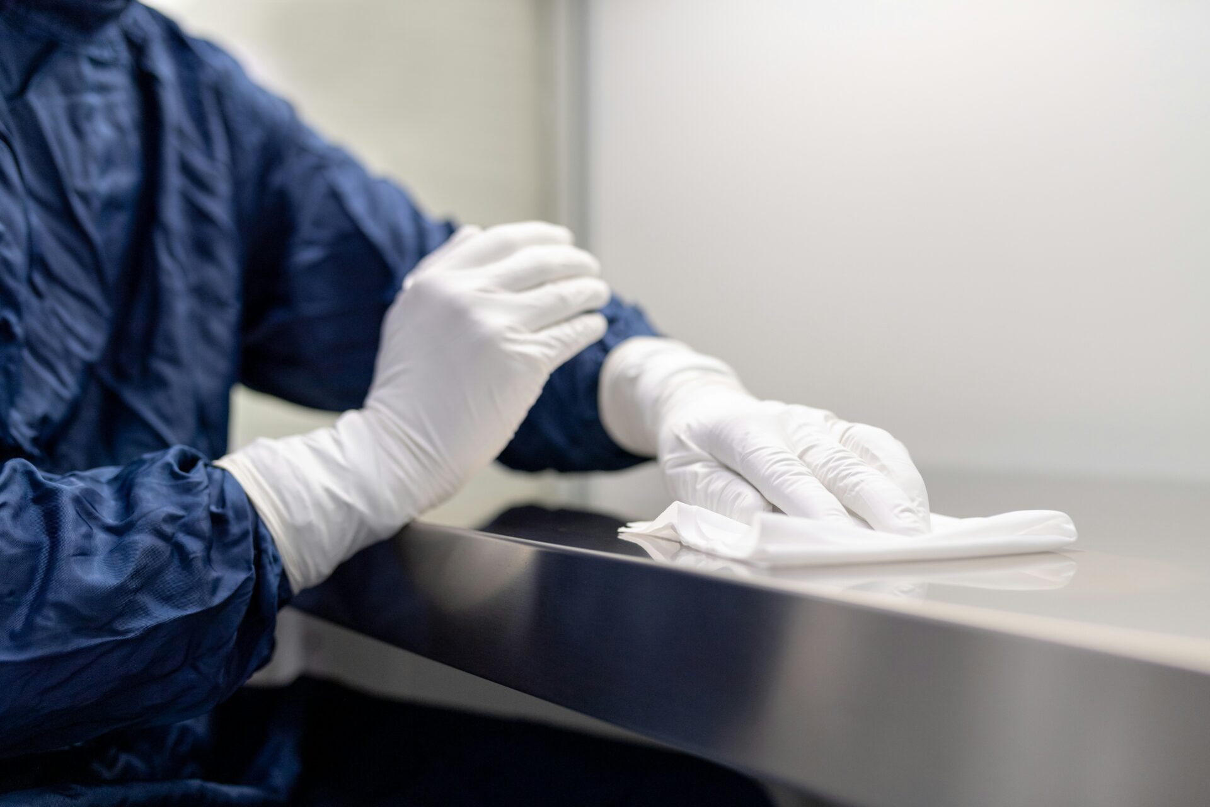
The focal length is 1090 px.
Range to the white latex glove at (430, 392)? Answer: 54.3 centimeters.
